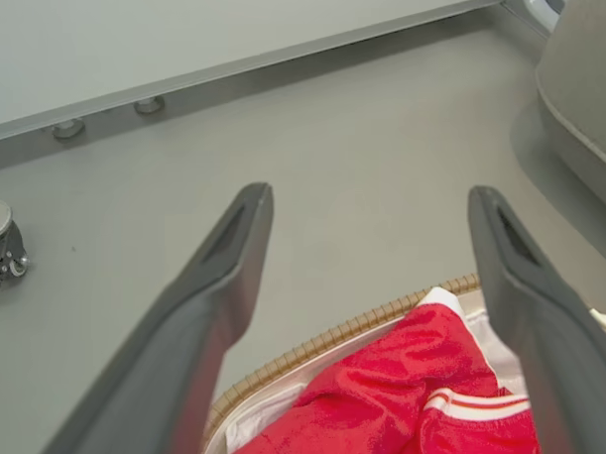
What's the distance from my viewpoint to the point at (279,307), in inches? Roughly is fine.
~20 in
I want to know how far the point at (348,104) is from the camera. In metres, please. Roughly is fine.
~0.68 m
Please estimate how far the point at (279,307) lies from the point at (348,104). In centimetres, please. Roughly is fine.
~32 cm
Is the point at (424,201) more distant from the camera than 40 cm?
Yes
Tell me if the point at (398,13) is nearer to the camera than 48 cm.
No
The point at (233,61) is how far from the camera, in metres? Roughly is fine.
~0.61 m
